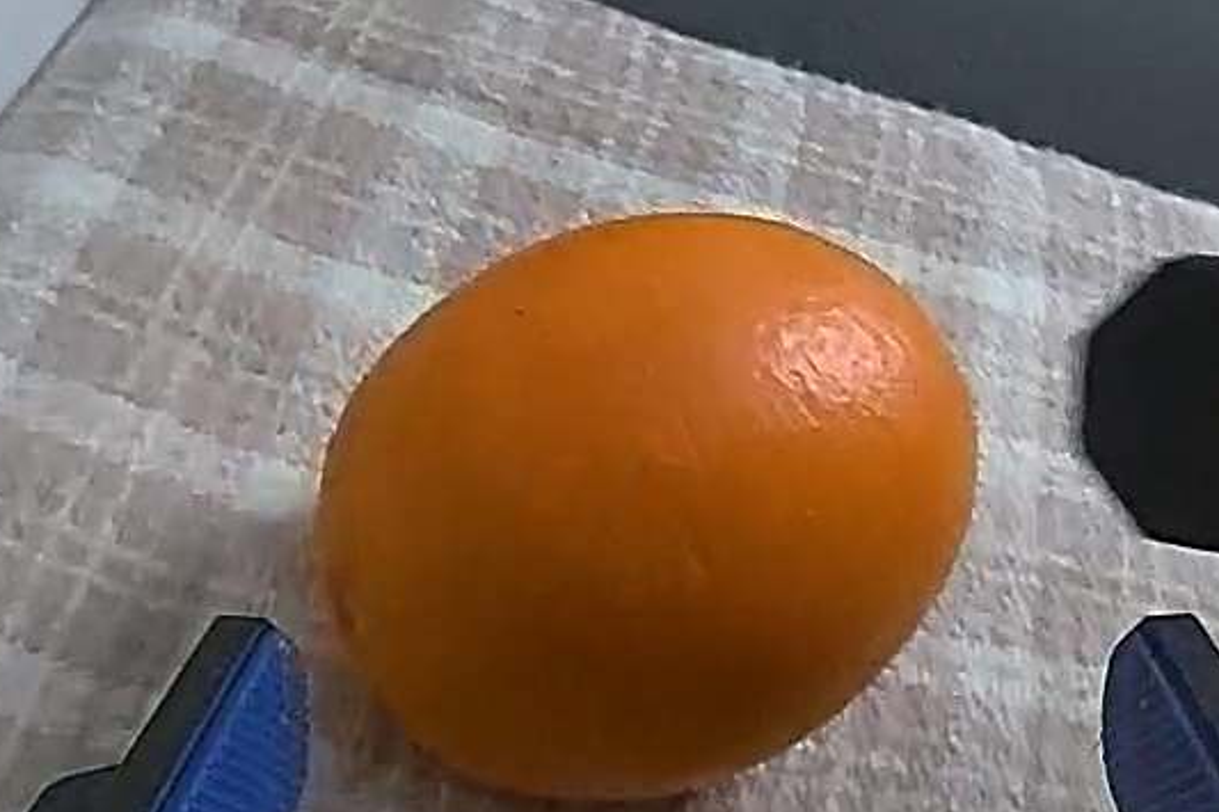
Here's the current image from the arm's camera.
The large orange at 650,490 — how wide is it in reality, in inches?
2.8 inches
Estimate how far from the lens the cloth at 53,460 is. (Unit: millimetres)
169 millimetres
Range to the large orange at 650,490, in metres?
0.131 metres
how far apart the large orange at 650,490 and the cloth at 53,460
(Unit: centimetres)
8.9 centimetres
